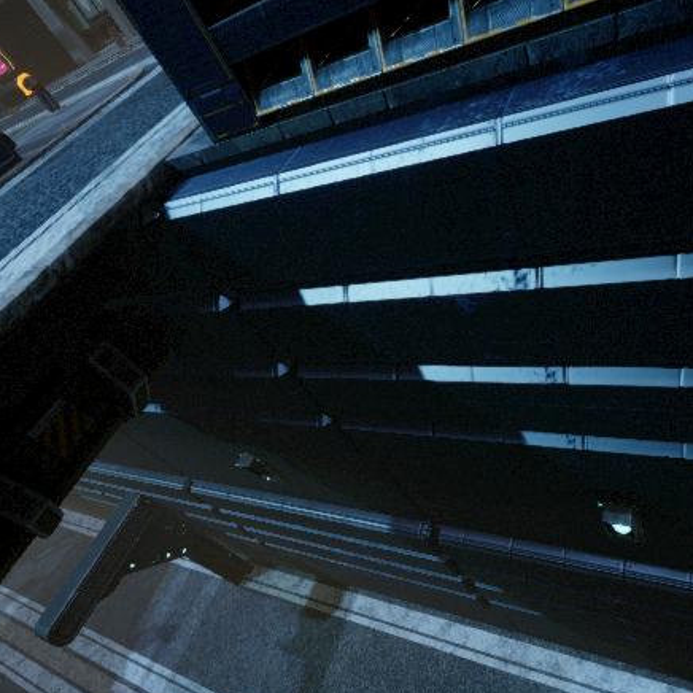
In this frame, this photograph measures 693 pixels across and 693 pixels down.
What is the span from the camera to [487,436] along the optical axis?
15.4 feet

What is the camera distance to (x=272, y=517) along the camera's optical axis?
10347 mm

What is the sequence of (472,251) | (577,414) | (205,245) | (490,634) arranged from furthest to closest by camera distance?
(490,634) → (205,245) → (577,414) → (472,251)

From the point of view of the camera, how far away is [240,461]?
27.8ft

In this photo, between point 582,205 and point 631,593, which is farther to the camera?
point 631,593

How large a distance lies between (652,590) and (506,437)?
3.50m

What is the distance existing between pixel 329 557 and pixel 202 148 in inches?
378

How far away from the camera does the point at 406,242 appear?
325 cm

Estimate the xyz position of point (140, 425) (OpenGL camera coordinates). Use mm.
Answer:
(-3312, -1325, -8736)

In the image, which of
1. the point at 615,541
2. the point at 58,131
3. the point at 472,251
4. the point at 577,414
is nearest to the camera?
the point at 472,251

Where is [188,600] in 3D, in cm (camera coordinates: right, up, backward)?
(-509, -835, -1686)

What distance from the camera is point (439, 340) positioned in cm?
385

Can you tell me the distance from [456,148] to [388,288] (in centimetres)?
127

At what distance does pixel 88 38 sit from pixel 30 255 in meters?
20.3

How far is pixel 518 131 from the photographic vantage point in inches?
96.2

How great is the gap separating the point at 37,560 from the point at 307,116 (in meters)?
24.8

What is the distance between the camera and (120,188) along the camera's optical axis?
423cm

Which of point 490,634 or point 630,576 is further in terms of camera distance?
point 490,634

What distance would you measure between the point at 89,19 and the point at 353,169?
21355 mm

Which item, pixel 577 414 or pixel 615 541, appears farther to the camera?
pixel 615 541

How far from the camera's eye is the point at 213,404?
6.74m

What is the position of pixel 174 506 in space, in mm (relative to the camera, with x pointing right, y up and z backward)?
(-4322, -4124, -13356)

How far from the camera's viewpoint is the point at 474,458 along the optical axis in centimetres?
506
